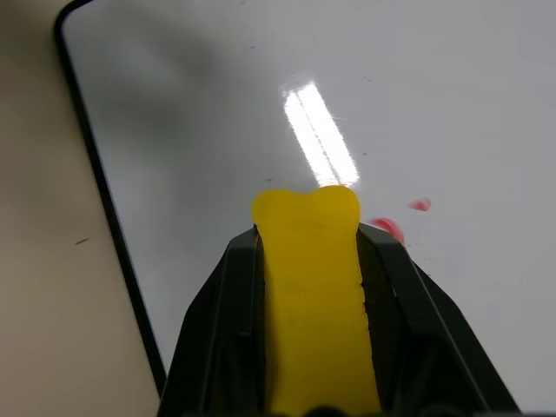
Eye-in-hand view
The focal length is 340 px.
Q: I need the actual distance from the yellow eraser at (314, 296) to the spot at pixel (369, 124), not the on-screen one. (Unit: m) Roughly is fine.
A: approx. 0.08m
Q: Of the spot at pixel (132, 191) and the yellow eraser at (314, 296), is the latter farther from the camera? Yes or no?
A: no
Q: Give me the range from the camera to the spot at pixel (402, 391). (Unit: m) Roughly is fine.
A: approx. 0.06m
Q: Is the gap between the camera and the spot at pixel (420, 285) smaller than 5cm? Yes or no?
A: no
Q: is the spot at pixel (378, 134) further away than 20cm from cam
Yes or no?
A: no
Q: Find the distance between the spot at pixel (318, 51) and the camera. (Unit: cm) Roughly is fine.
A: approx. 14cm
